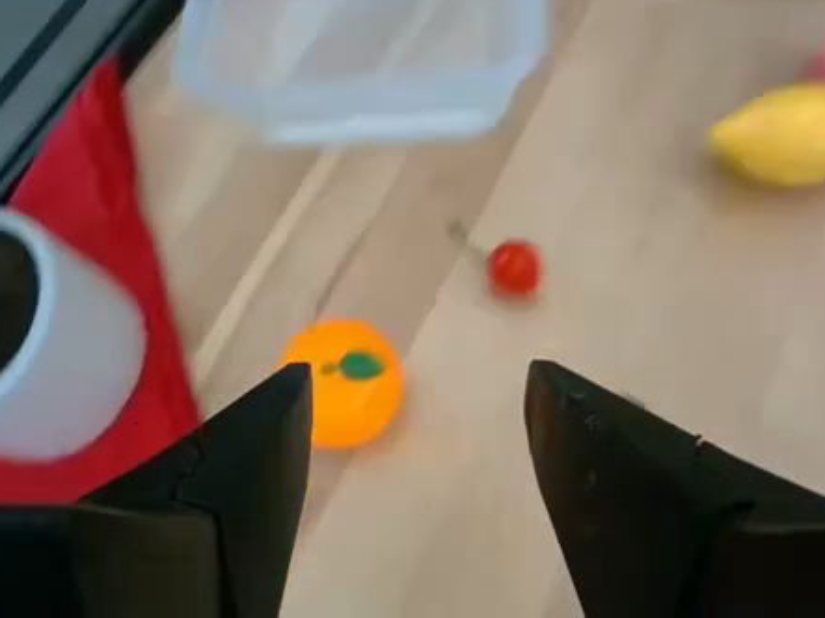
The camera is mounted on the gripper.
**I'm aiming for the orange @ column 349, row 354: left or right from here?**
Left.

**Looking at this frame, should the TCP go left to align with the white pot @ column 51, row 403? Reply YES or NO.**
YES.

**In the wrist-mounted camera's picture, how far above or below the tool's aim does the white pot @ column 51, row 403 appear? Measure in millimeters.**
Down: 71 mm.

**How far forward along the tool axis does the orange @ column 349, row 354 sit relative to the gripper's fingertips? Measure in millimeters.**
113 mm.

**Given the gripper's current pointing direction, how far ahead of the fingertips is the white pot @ column 51, row 403? Measure in millimeters.**
116 mm.

